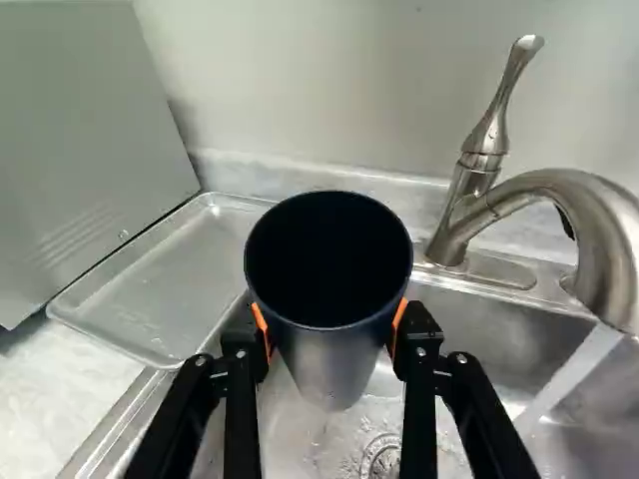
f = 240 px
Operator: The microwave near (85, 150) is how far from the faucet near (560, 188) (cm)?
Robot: around 49.9 cm
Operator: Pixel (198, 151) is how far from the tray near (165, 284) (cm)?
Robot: around 29.9 cm
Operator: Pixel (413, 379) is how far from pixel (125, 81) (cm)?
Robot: around 49.0 cm
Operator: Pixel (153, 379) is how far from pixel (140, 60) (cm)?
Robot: around 43.4 cm
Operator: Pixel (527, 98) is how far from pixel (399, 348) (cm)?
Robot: around 38.0 cm
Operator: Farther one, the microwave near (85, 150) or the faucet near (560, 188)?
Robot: the microwave
